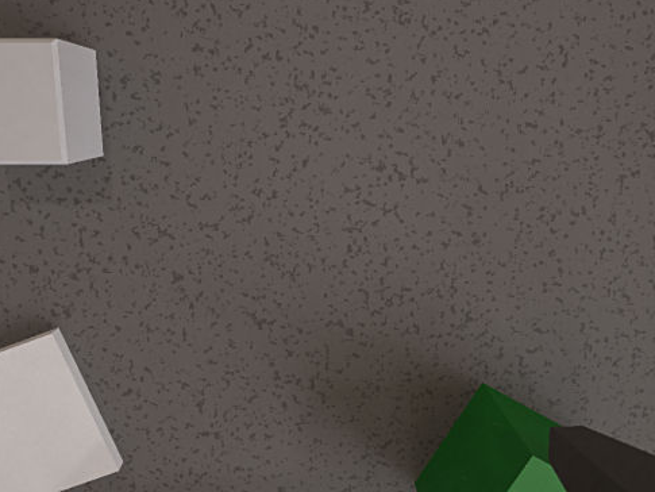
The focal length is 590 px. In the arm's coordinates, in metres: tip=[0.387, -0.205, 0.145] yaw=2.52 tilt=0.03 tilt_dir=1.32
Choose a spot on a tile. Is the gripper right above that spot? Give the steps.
Tile: pixel (31, 421)
Spot straight below the gripper: (272, 311)
Offset right in the picture ~ -0.075 m
Offset up in the picture ~ -0.031 m
Picture right, in the arm's axes = (cos(yaw), sin(yaw)) = (cos(2.52), sin(2.52)) = (-0.813, 0.582)
Picture up, in the arm's axes = (-sin(yaw), cos(yaw)) = (-0.582, -0.813)
Move = offset right * picture right + offset up * picture up = -0.075 * (-0.813, 0.582) + (-0.031) * (-0.582, -0.813) = (0.079, -0.018) m
New position = tip + move = (0.387, -0.205) + (0.079, -0.018) = (0.466, -0.223) m
Distance to move = sqrt(0.079**2 + (-0.018)**2) = 0.081 m
Lined up (within 0.02 m)? 0.081 >= 0.02, so no
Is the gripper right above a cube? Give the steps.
Cube: pixel (30, 102)
Spot straight below the gripper: (272, 311)
Offset right in the picture ~ -0.053 m
Offset up in the picture ~ 0.064 m
Picture right, in the arm's axes = (cos(yaw), sin(yaw)) = (cos(2.52), sin(2.52)) = (-0.813, 0.582)
Picture up, in the arm's axes = (-sin(yaw), cos(yaw)) = (-0.582, -0.813)
Move = offset right * picture right + offset up * picture up = -0.053 * (-0.813, 0.582) + 0.064 * (-0.582, -0.813) = (0.006, -0.083) m
New position = tip + move = (0.387, -0.205) + (0.006, -0.083) = (0.393, -0.288) m
Distance to move = sqrt(0.006**2 + (-0.083)**2) = 0.083 m
Lined up (within 0.02 m)? 0.083 >= 0.02, so no
